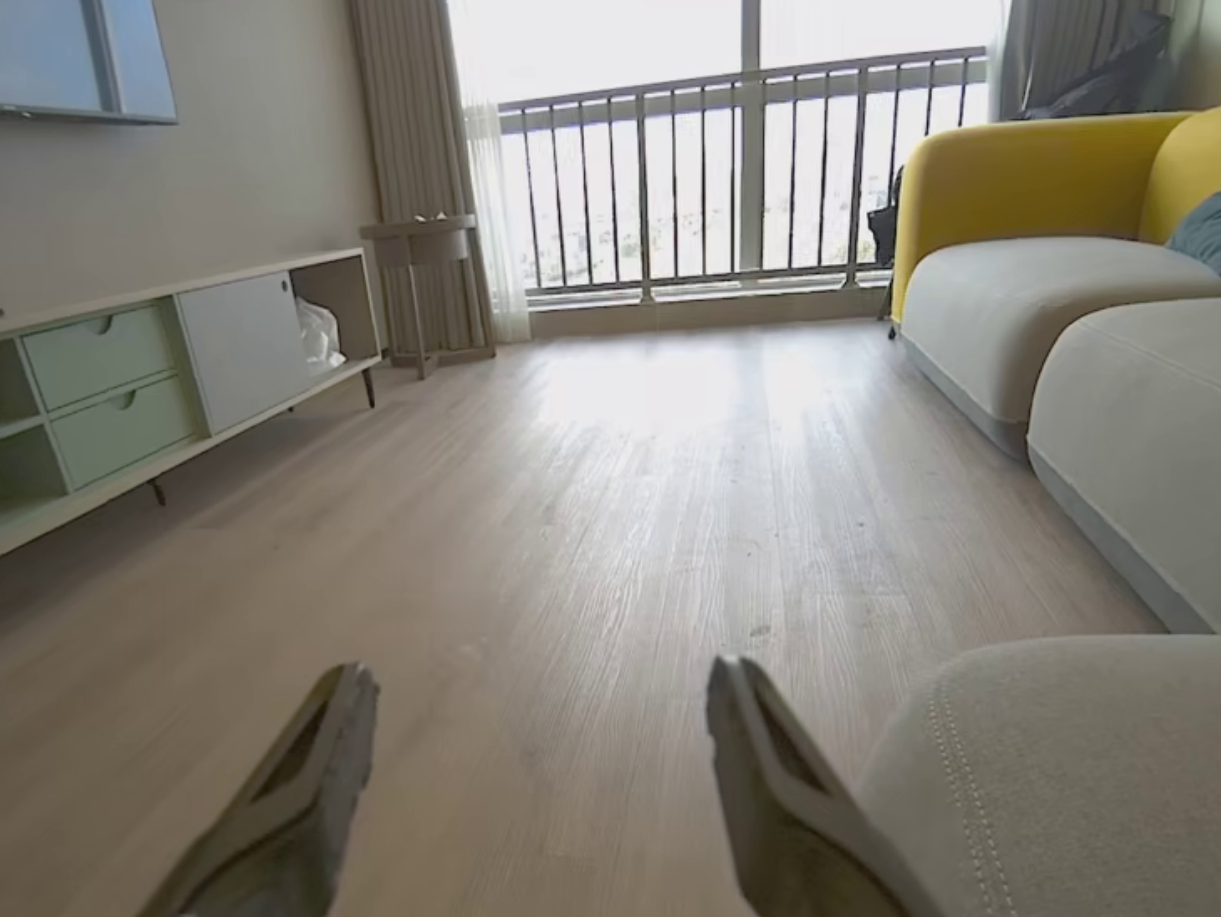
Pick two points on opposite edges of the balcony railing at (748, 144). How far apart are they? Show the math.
True size: about 71.0 cm
Edges: (740, 72), (764, 278)
Size in the image = sqrt((764 - 740)^2 + (278 - 72)^2) = 207 px
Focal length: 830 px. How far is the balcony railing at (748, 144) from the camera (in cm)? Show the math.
Depth = focal length * true size / size in the image = 830 * 71.0 / 207 = 284.7 cm
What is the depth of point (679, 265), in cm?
321.0
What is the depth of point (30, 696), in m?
1.193
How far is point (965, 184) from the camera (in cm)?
211.5
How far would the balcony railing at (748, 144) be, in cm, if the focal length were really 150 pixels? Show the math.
Depth = focal length * true size / size in the image = 150 * 71.0 / 207 = 51.4 cm
